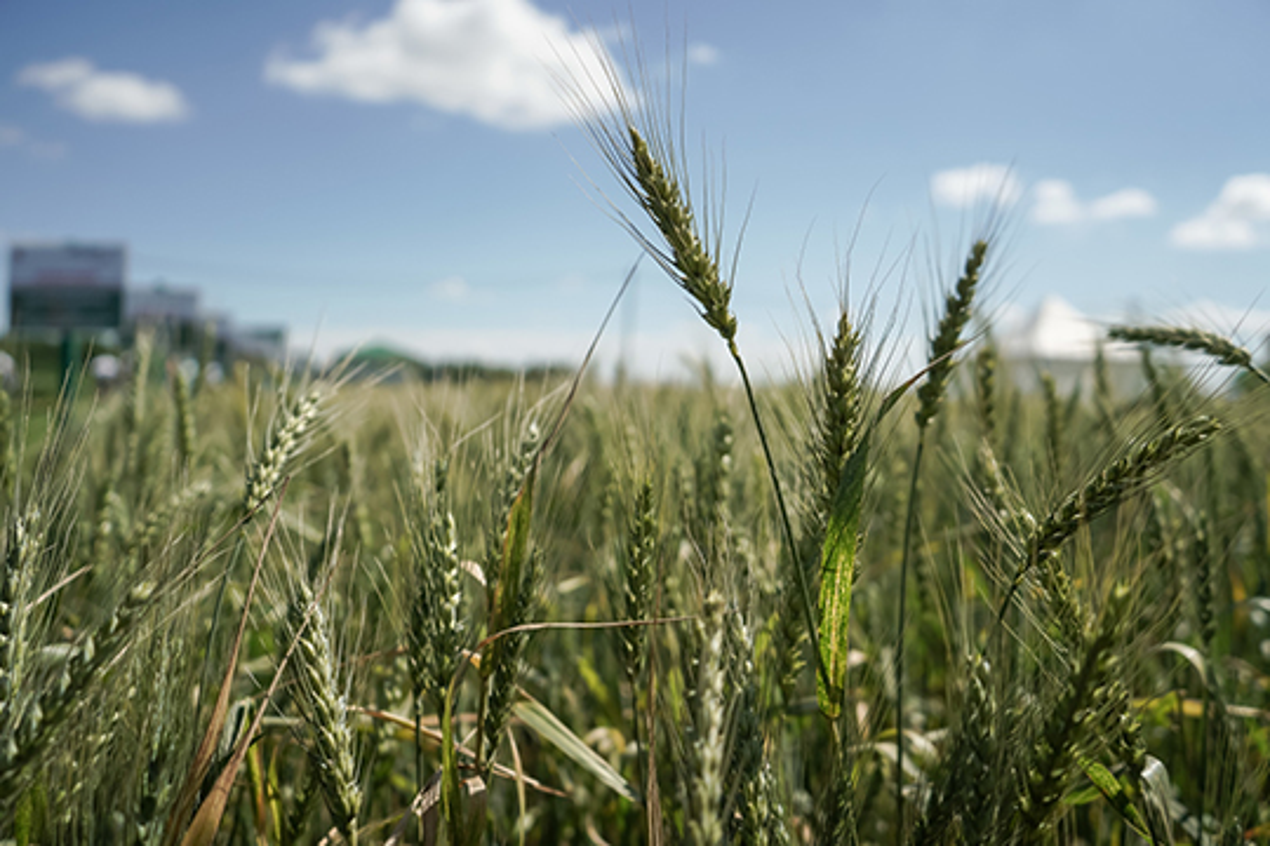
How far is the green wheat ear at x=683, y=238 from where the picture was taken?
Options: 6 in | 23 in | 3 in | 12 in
12 in

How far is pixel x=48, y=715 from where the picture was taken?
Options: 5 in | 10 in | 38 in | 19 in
10 in

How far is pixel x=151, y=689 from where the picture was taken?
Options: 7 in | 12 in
12 in

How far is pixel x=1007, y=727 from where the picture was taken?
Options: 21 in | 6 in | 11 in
11 in

